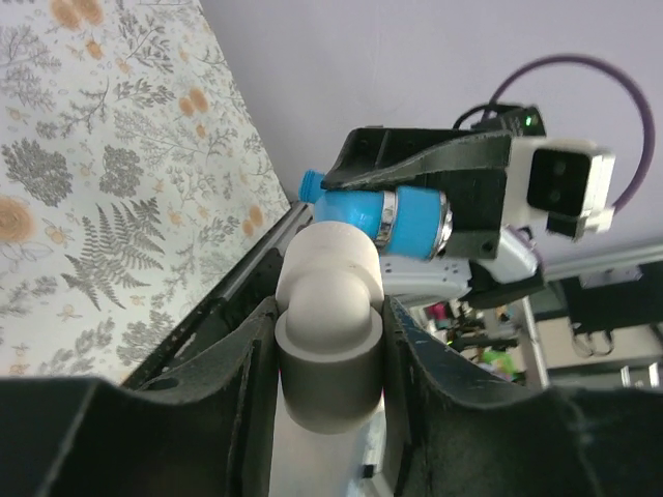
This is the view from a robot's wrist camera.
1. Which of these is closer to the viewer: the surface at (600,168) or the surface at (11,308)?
The surface at (600,168).
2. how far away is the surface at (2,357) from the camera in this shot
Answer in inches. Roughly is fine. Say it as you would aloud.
Twelve inches.
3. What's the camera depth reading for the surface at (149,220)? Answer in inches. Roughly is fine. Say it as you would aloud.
Nineteen inches.
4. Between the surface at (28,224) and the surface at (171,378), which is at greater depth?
The surface at (28,224).
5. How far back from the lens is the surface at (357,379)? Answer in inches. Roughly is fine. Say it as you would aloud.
Five inches.
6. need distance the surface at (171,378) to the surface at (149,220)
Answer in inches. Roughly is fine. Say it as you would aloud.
Eighteen inches.
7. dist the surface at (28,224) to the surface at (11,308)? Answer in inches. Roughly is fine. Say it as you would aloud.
Three inches.
